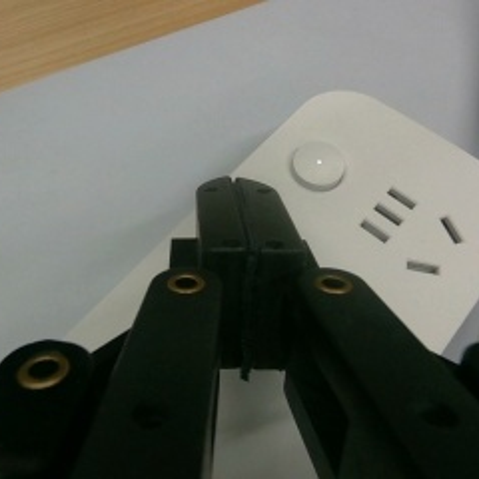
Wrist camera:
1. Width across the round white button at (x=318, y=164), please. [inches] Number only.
0.6
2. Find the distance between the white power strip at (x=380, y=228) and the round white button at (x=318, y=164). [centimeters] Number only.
2.4
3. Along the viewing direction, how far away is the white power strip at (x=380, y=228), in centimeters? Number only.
11.4
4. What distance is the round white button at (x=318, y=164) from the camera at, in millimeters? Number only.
121
